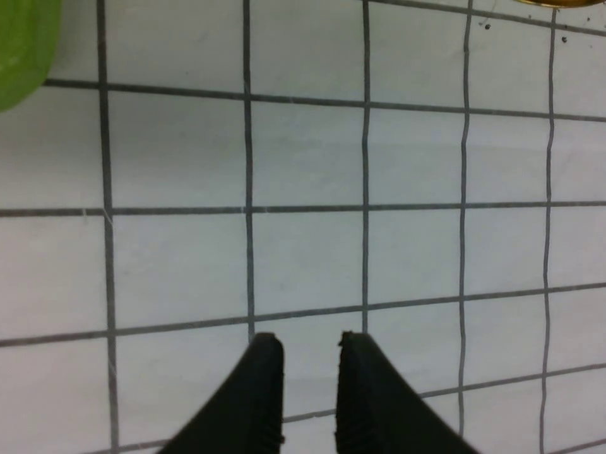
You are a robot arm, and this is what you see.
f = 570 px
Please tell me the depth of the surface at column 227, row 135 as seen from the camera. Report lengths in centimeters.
20.5 centimeters

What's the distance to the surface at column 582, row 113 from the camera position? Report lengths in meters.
0.275 meters

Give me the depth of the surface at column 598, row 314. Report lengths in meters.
0.289 meters

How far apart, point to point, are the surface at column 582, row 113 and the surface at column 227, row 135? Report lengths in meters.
0.177 meters

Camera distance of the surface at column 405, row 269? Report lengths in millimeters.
240 millimeters

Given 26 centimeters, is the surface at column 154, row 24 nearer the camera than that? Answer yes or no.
yes

